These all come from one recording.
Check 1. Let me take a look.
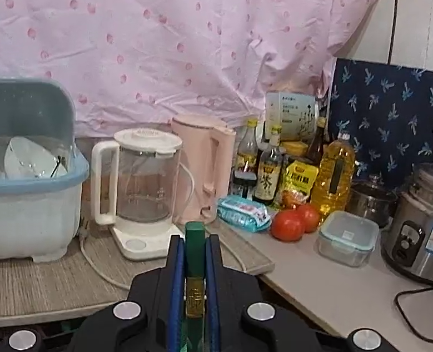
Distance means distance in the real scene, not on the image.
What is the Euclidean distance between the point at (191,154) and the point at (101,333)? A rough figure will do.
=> About 69 cm
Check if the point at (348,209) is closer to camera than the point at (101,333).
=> Nope
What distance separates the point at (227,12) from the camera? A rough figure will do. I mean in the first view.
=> About 88 cm
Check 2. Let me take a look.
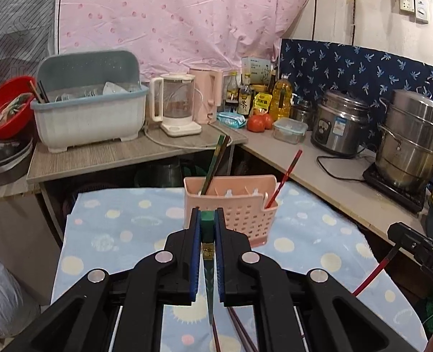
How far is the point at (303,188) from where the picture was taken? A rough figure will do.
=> About 71 cm
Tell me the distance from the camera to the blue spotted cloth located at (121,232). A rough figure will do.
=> About 45 cm
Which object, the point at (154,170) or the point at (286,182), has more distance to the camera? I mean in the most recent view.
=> The point at (154,170)
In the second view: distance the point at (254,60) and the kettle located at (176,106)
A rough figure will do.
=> About 72 cm
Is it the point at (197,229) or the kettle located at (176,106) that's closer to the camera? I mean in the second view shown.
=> The point at (197,229)
